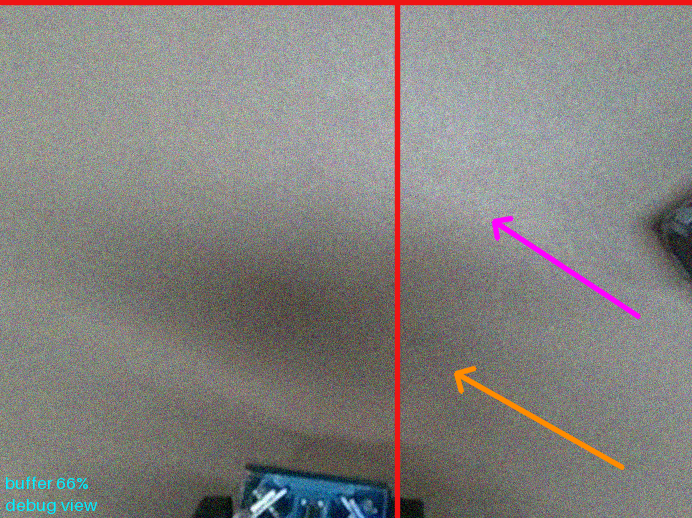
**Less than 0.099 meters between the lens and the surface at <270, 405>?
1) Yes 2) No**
2) No

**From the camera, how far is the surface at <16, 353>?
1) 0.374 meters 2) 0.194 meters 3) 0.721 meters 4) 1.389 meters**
2) 0.194 meters

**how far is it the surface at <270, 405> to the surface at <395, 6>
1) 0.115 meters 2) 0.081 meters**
1) 0.115 meters

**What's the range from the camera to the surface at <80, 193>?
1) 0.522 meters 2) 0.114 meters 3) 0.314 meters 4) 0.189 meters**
4) 0.189 meters

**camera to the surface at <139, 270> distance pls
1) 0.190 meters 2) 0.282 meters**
1) 0.190 meters

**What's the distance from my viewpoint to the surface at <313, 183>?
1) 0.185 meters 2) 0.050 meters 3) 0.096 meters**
1) 0.185 meters

